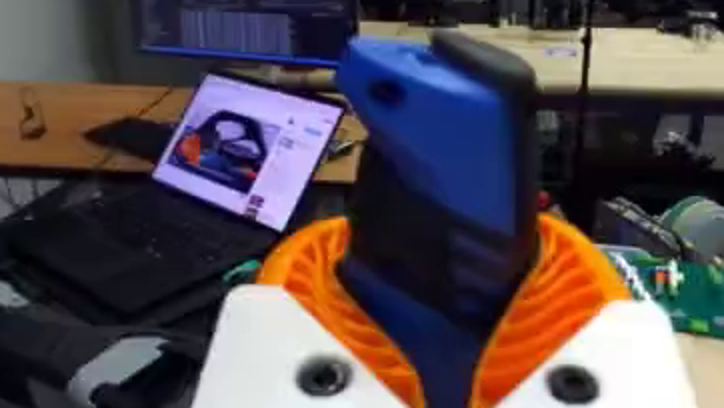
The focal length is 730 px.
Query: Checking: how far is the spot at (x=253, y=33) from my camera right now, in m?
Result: 2.059 m.
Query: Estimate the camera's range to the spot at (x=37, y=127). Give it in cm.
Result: 204.4 cm.
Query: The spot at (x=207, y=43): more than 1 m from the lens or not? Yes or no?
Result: Yes.
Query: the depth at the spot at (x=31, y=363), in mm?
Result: 436 mm.
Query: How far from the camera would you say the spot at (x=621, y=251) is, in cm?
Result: 94.0 cm.
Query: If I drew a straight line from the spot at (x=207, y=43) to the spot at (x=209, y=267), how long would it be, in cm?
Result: 129.2 cm.
